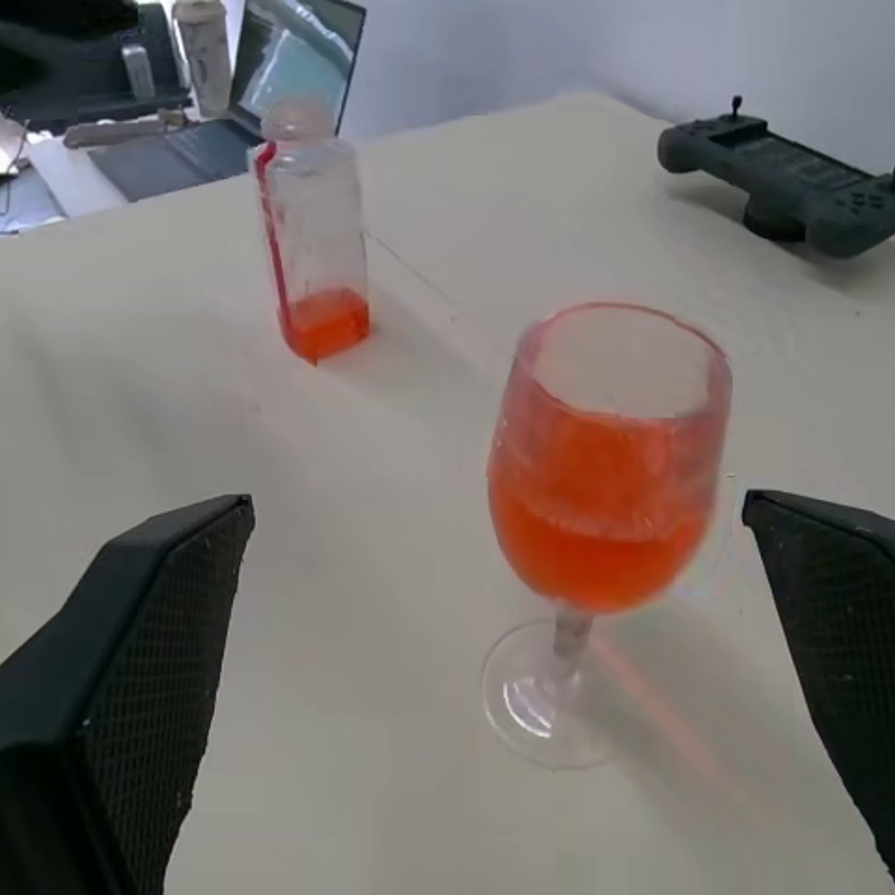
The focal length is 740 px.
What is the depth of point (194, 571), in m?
0.08
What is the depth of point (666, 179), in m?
0.67
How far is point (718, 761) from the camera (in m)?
0.28
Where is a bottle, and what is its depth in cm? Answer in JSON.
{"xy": [306, 168], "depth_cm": 39.8}
